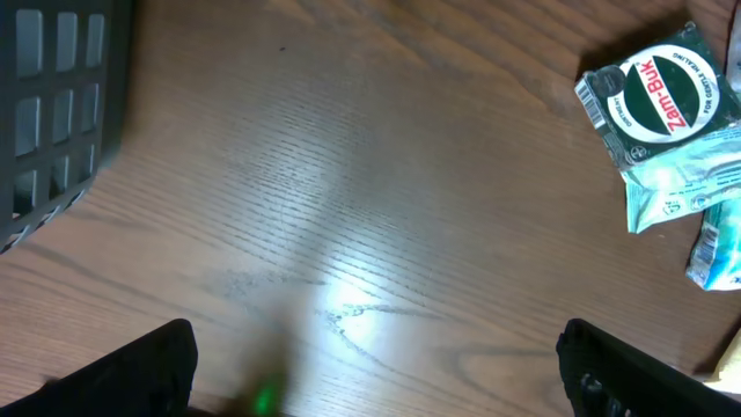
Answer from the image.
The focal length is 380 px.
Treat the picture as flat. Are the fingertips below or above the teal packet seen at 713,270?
below
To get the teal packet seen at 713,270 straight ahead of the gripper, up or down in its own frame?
down
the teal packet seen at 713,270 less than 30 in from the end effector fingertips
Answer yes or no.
yes
